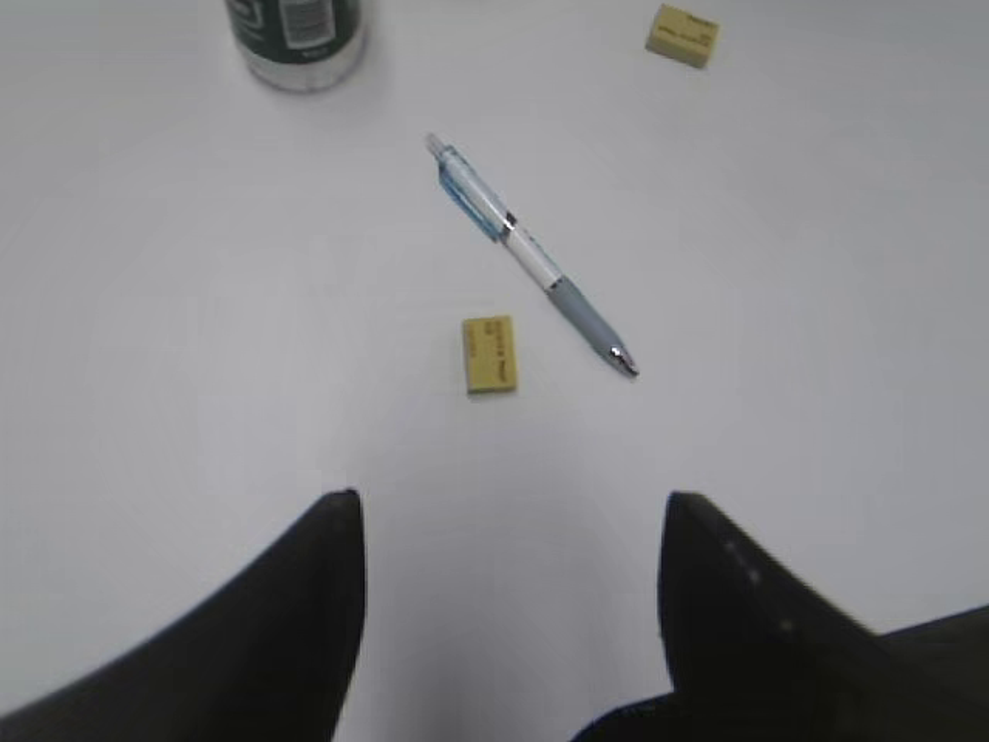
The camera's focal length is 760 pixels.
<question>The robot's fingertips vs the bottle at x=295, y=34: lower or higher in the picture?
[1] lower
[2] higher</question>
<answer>1</answer>
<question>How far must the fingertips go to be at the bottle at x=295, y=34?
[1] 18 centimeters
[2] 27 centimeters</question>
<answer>2</answer>
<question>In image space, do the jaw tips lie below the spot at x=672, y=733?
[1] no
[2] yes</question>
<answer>1</answer>
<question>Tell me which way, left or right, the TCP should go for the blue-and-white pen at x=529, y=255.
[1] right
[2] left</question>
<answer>1</answer>
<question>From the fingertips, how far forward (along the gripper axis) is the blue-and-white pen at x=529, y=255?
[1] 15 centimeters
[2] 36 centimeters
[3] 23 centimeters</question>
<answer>3</answer>
